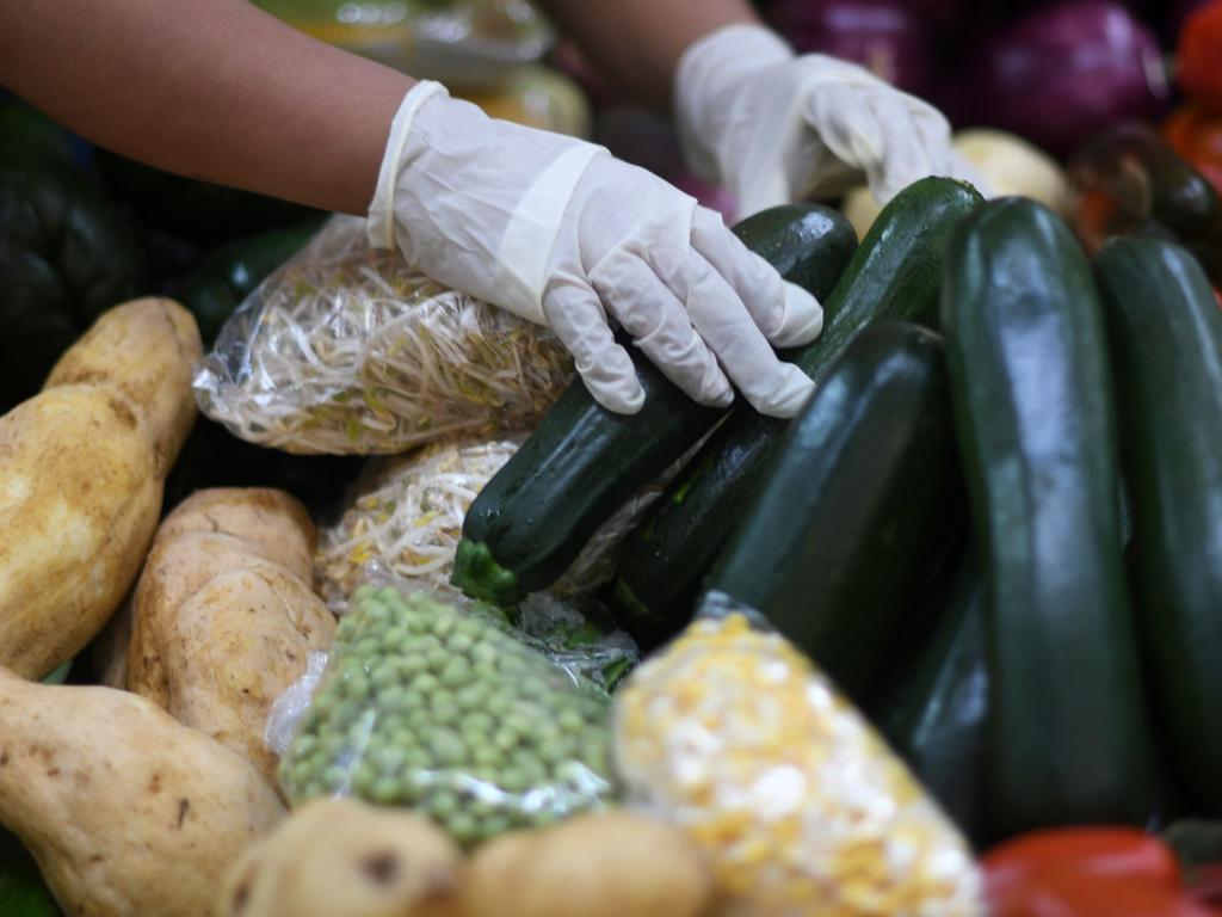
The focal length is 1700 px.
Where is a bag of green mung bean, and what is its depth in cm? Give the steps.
Pixel: (449, 720)
Endpoints: (316, 689), (608, 759)
Span in pixels = √((608 - 316)² + (759 - 689)²) = 300 px
Actual span ≈ 9.9 cm
Distance from the camera = focal length × actual span / span in pixels = 1700 × 9.9 / 300 = 56.1 cm
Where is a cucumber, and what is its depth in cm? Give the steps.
Pixel: (1045, 521)
Endpoints: (1011, 198), (1079, 819)
Span in pixels = √((1079 - 1011)² + (819 - 198)²) = 625 px
Actual span ≈ 19.9 cm
Distance from the camera = focal length × actual span / span in pixels = 1700 × 19.9 / 625 = 54.1 cm
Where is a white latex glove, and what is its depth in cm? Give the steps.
Pixel: (588, 254)
Endpoints: (387, 148), (812, 387)
Span in pixels = √((812 - 387)² + (387 - 148)²) = 488 px
Actual span ≈ 20.1 cm
Distance from the camera = focal length × actual span / span in pixels = 1700 × 20.1 / 488 = 70.0 cm
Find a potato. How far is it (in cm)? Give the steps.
Pixel: (227, 615)
Endpoints: (210, 734), (245, 491)
Span in pixels = √((245 - 210)² + (734 - 491)²) = 246 px
Actual span ≈ 10.0 cm
Distance from the camera = focal length × actual span / span in pixels = 1700 × 10.0 / 246 = 69.1 cm
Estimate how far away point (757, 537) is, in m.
0.577
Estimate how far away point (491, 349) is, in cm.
71.8
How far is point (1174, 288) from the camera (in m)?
0.601
